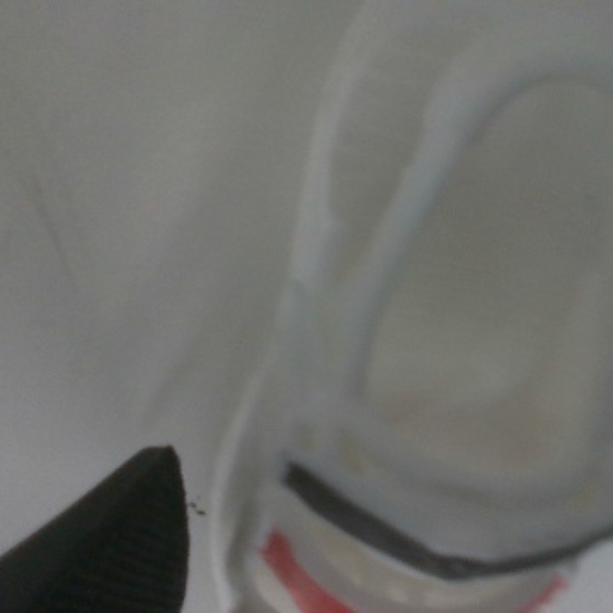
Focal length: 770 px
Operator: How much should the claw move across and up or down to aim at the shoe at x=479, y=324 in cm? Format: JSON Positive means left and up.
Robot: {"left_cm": -0.9, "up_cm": 1.6}
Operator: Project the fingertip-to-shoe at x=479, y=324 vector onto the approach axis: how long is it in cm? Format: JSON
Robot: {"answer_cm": 2.9}
